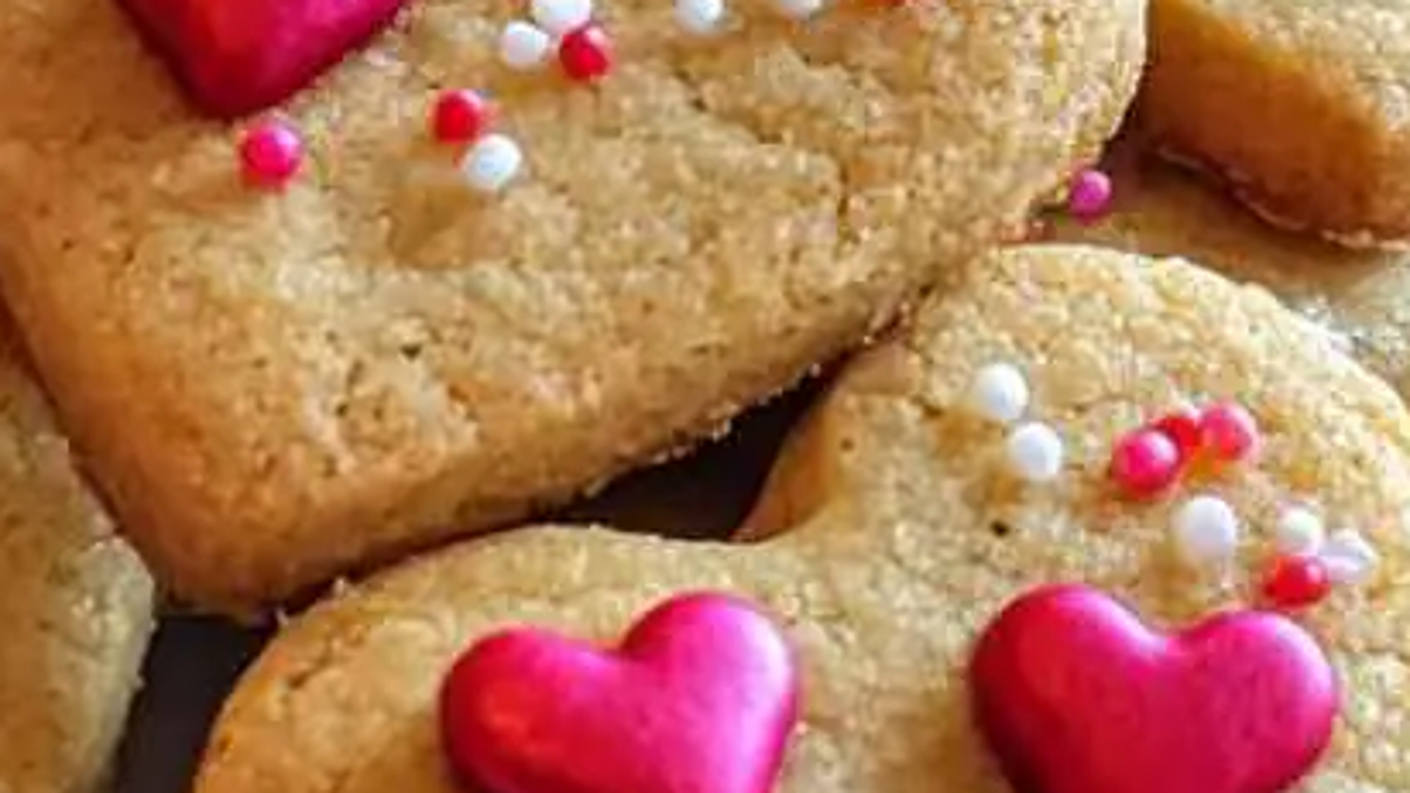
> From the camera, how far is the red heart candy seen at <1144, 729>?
roughly 0.229 meters
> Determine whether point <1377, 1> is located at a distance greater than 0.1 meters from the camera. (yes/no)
yes
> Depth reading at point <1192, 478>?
roughly 0.240 meters
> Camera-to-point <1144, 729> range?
roughly 0.229 meters
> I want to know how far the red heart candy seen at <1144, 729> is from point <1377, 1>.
roughly 0.043 meters
